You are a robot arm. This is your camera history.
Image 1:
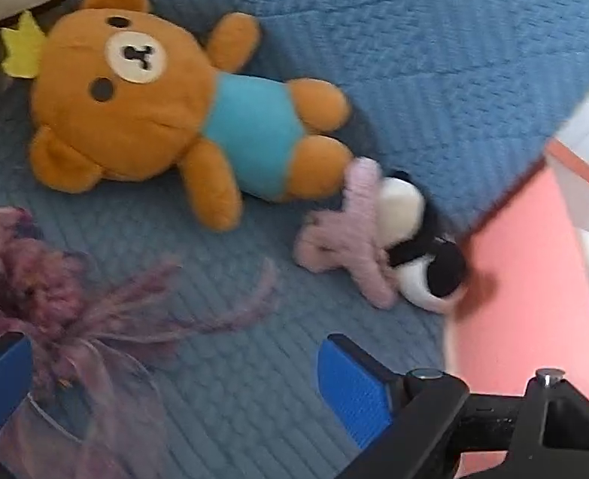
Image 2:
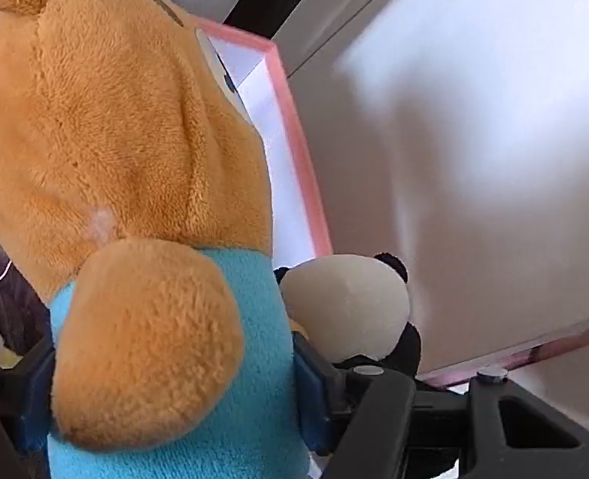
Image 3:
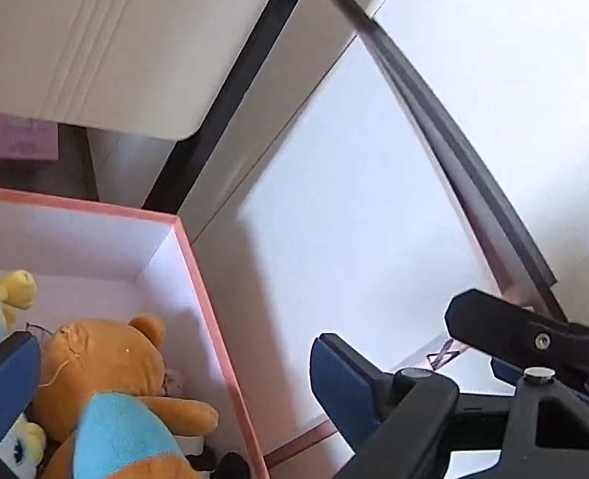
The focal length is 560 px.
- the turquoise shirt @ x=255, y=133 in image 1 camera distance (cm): 35.7
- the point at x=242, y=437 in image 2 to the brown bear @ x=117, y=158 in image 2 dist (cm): 6.4
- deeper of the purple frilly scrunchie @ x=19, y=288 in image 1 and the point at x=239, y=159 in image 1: point at x=239, y=159 in image 1
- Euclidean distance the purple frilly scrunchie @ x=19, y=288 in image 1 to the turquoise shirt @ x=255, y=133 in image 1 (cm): 17.9
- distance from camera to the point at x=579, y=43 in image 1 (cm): 35.8
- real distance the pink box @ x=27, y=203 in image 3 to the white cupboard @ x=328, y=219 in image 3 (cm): 31.0
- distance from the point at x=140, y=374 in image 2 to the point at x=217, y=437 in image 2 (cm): 2.6
